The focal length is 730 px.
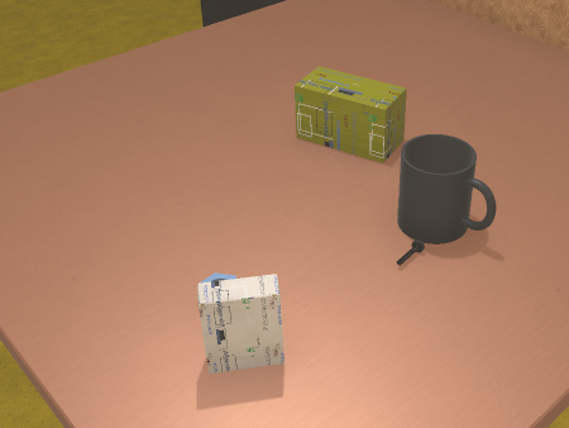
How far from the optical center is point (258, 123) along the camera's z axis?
1.031 metres

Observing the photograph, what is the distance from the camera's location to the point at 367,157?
947 mm

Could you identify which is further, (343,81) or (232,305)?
(343,81)

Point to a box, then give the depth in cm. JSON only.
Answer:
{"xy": [350, 113], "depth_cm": 92.1}

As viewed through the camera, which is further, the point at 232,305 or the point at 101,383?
the point at 101,383

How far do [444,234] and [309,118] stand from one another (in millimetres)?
266

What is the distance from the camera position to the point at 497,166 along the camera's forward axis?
92.1 centimetres

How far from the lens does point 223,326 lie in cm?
64.7

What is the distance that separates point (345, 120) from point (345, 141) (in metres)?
0.031

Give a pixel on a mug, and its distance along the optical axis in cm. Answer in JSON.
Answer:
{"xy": [439, 195], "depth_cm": 76.6}

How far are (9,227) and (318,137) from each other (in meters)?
0.388

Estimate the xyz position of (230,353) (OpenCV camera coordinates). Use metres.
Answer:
(-0.047, 0.124, 0.669)

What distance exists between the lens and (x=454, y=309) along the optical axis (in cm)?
72.6

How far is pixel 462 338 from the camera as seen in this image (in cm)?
69.6

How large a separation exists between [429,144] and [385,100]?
113 millimetres

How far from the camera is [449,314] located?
72.1 centimetres

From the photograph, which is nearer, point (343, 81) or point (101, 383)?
point (101, 383)

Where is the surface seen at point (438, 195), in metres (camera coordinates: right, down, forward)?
(0.163, -0.019, 0.766)

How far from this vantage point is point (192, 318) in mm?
738
